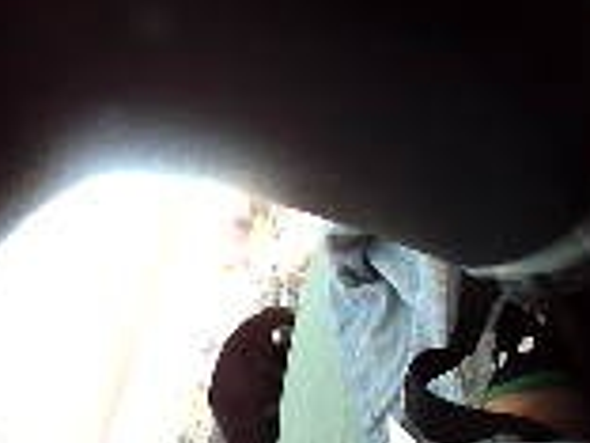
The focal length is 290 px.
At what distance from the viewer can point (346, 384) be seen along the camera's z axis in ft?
1.044

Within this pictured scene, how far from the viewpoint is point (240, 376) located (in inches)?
30.64

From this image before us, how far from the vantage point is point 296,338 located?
0.561 m

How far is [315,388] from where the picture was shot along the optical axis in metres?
0.387

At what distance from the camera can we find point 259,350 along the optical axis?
83.5 cm

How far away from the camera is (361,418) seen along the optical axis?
0.851ft
